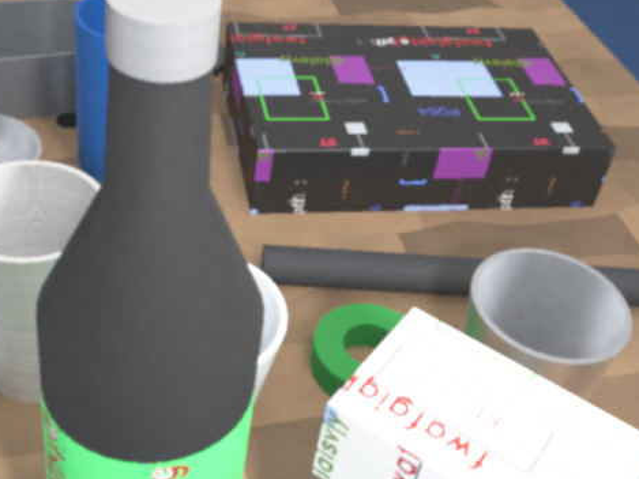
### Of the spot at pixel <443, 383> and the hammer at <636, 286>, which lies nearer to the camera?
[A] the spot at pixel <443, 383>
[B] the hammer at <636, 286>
[A] the spot at pixel <443, 383>

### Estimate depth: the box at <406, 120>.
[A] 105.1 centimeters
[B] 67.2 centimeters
[B] 67.2 centimeters

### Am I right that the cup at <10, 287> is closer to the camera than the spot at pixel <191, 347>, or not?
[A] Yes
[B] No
[B] No

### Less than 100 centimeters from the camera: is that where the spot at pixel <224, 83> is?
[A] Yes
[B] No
[A] Yes

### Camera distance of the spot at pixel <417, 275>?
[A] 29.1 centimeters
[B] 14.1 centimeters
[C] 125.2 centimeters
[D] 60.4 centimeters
[D] 60.4 centimeters

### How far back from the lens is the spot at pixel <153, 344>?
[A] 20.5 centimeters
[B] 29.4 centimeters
[B] 29.4 centimeters

